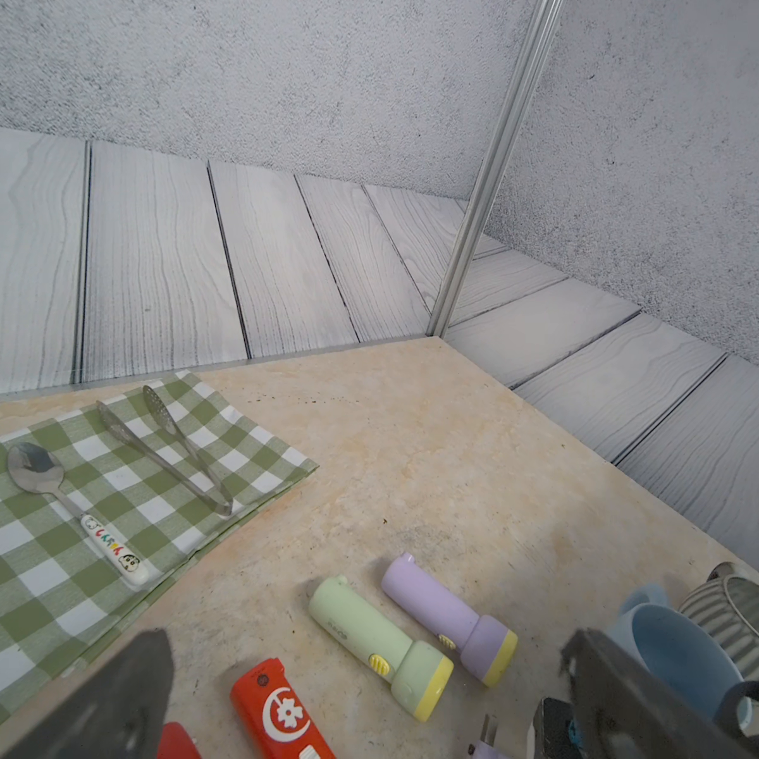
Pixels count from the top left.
Q: State the lateral offset of the blue cup seen at (674,650) with respect to the gripper tips.
A: 26.7 cm to the right
Q: My camera shows the blue cup seen at (674,650); should I move up or down in this frame to point straight at it?
A: down
Q: What's the along-axis gap between the gripper tips and the blue cup seen at (674,650)?
A: 16.8 cm
